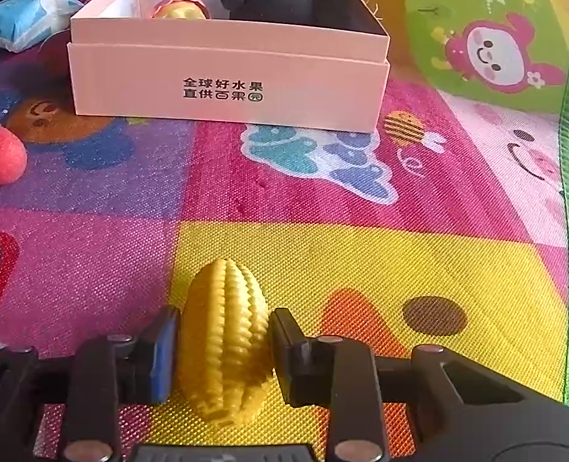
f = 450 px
Q1. How far off is point (392, 245) from whoever took this picture?
A1. 22cm

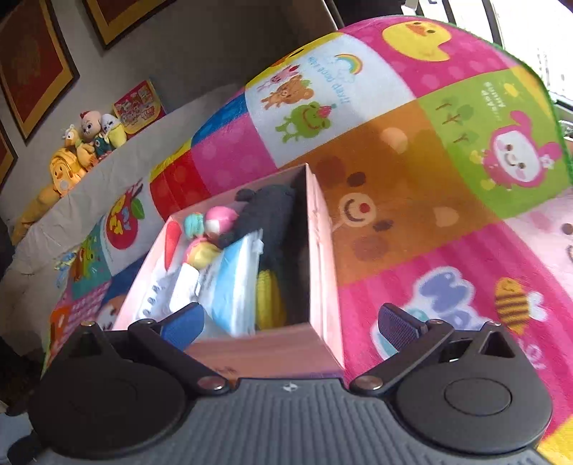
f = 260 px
Q2. How far off is point (403, 139) from whoever took this picture?
A2. 29cm

